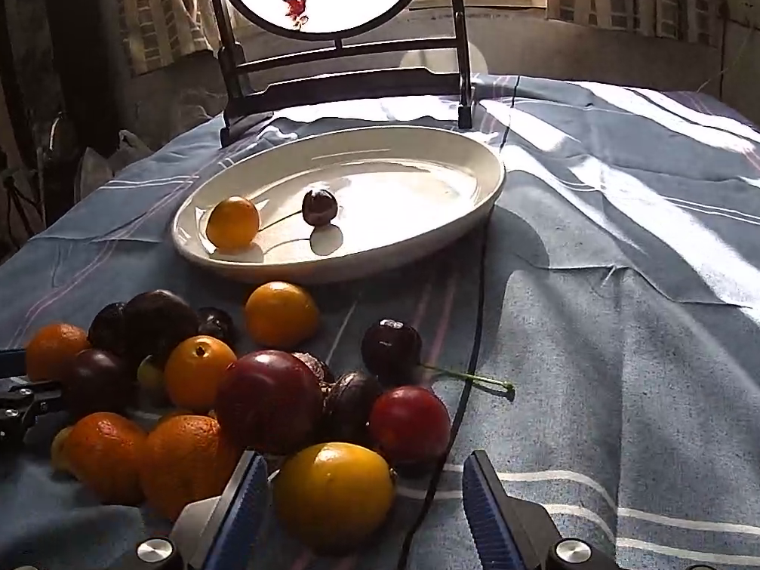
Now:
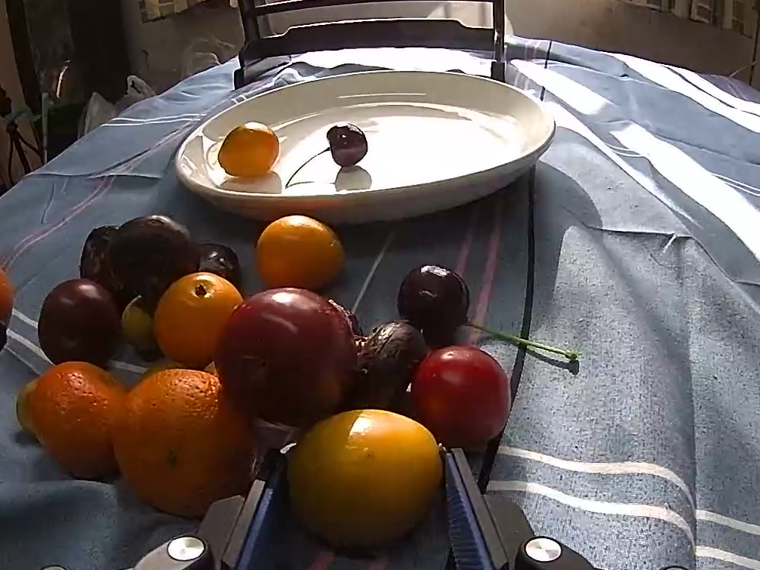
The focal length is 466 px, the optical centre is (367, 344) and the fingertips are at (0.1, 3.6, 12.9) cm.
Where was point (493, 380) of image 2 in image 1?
[434, 413]
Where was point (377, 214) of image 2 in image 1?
[346, 275]
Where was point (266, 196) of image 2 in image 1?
[251, 265]
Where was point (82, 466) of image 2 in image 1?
[114, 495]
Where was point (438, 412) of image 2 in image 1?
[389, 441]
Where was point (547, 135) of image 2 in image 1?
[497, 185]
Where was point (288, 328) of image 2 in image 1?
[268, 382]
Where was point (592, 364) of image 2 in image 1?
[525, 392]
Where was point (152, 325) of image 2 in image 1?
[163, 379]
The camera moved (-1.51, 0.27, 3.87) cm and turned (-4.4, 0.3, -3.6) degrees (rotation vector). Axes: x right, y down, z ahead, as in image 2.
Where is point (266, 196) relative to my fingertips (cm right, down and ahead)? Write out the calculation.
Match in image 1: (251, 265)
Lens distortion: too large to triangulate
Depth: about 20.8 cm
Right of the camera: about -4.7 cm
Down from the camera: about -7.0 cm
From the fingertips = (right, down, depth) - fingertips = (-4.7, -7.0, 20.8) - (0.1, 3.6, 12.9) = (-4.8, -10.6, 7.9) cm
Between the fingers? no
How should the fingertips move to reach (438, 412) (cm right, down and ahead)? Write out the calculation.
Match in image 1: (389, 441)
Lens distortion: small
Corrected for the turn = (389, 441) rotated by (4.4, -0.3, 3.6) degrees = (381, 405)
Shift in x = 381 - 438 = -57 px
Pixels from centre = 381 - 367 = 14 px
Depth = (focal length * move right - pixels from centre * move ahead) / shift = (466 * (-1.51) - 14 * 3.87) / (-57) = (-703.66 - 54.18) / (-57) = -757.84 / (-57) = 13.3 cm
Right of the camera = (x - centre x) * depth / focal length = (438 - 367) * 13.3 / 466 = 2.0 cm
Down from the camera = (y - centre y) * depth / focal length = (412 - 344) * 13.3 / 466 = 1.9 cm
From the fingertips = (right, down, depth) - fingertips = (2.0, 1.9, 13.3) - (0.1, 3.6, 12.9) = (1.9, -1.7, 0.4) cm
Between the fingers? maybe
